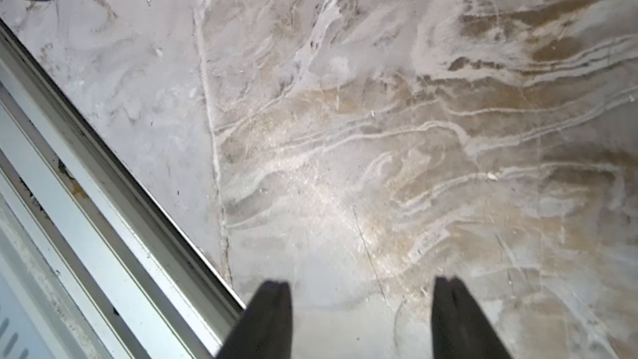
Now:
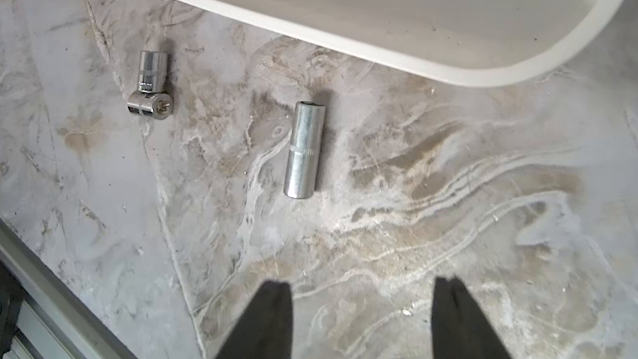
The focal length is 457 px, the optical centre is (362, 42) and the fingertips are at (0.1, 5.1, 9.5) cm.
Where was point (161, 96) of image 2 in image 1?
out of view
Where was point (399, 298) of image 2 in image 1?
[486, 161]
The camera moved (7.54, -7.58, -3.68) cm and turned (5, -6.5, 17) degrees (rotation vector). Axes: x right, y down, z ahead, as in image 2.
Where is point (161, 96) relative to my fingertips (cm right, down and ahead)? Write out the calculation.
In image 1: out of view, so can't triangulate
Depth ≈ 30.7 cm
Right of the camera ≈ -13.5 cm
Down from the camera ≈ 3.3 cm
From the fingertips = (right, down, depth) − fingertips = (-13.5, 3.3, 30.7) − (0.1, 5.1, 9.5) = (-13.6, -1.8, 21.2) cm
Between the fingers? no
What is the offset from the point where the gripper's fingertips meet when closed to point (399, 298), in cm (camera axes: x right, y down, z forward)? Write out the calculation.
In image 1: (486, 161)
Lens distortion: small
Without the rotation = (486, 161) rotated by (-5, 6.5, -17) degrees = (585, 158)
Shift in x = 585 − 399 = 186 px
Pixels from centre = 585 − 362 = 223 px
Depth = (focal length × move right − pixels from centre × move ahead) ÷ shift = (457 × 7.54 − 223 × (-3.68)) ÷ 186 = (3445.78 − (-820.64)) ÷ 186 = 4266.42 ÷ 186 = 22.9 cm
Right of the camera ≈ 1.8 cm
Down from the camera ≈ 11.9 cm
From the fingertips = (right, down, depth) − fingertips = (1.8, 11.9, 22.9) − (0.1, 5.1, 9.5) = (1.7, 6.8, 13.4) cm
Between the fingers? no
